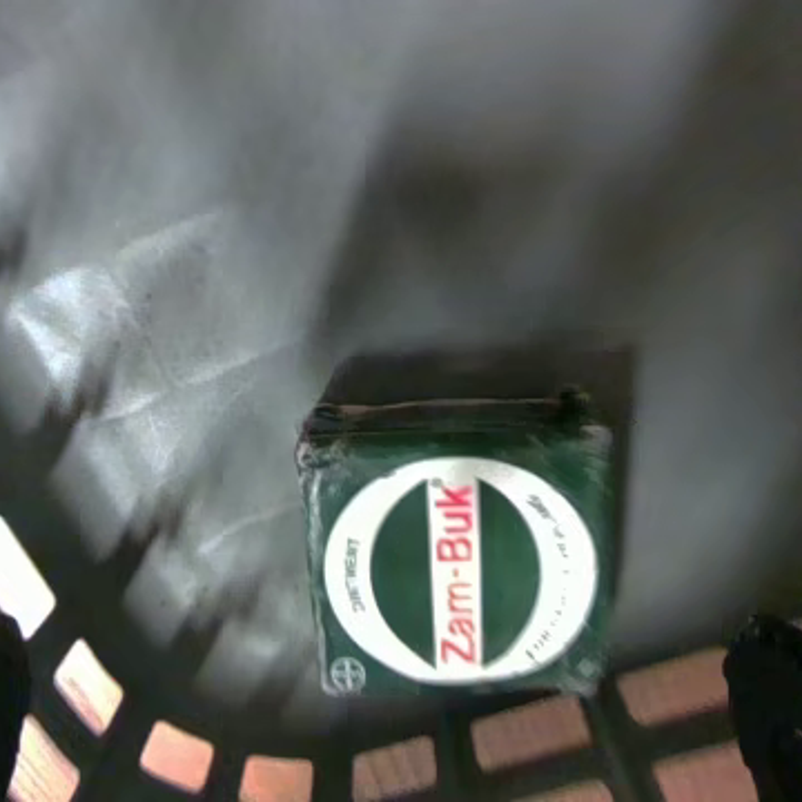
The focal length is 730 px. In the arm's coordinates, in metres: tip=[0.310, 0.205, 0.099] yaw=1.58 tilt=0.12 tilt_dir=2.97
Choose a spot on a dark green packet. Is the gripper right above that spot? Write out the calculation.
Dark green packet: at (457, 491)
Spot straight below the gripper: (360, 488)
Error right in the image ≈ 0.019 m
Error up in the image ≈ 0.000 m
Image right, in the arm's axes = (cos(yaw), sin(yaw)) = (cos(1.58), sin(1.58)) = (-0.009, 1.000)
Image up, in the arm's axes = (-sin(yaw), cos(yaw)) = (-1.000, -0.009)
Move = error right × image right + error up × image up = 0.019 × (-0.009, 1.000) + 0.000 × (-1.000, -0.009) = (0.000, 0.019) m
New position = tip + move = (0.310, 0.205) + (0.000, 0.019) = (0.310, 0.224) m
Distance to move = √(0.000² + 0.019²) = 0.019 m
Lined up (within 0.02 m)? 0.019 < 0.02, so yes
